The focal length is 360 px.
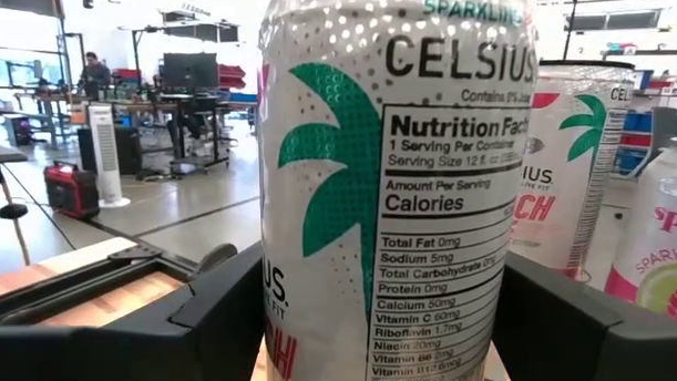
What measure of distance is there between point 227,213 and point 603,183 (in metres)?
3.218

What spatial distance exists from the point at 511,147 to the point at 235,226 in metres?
2.989

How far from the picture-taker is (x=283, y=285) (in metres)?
0.077

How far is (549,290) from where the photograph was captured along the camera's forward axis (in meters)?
0.072

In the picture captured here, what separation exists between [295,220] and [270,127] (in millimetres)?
19

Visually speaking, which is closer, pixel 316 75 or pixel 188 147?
pixel 316 75

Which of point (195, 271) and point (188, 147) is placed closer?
point (195, 271)

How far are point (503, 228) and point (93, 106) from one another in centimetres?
377.1

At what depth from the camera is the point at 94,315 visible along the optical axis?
18.90 inches

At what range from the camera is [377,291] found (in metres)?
0.068

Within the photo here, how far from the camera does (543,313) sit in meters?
0.073

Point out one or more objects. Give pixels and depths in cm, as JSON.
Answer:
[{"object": "silver beverage can", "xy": [400, 188], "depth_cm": 6.2}]

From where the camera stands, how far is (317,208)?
6.7cm

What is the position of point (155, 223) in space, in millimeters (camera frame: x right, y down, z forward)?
(-1487, 266, 2920)

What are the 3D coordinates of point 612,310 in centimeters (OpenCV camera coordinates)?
(4.8, 2.1, 6.2)

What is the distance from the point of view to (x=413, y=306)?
0.069 metres

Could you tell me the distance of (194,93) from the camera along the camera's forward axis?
4.107 m
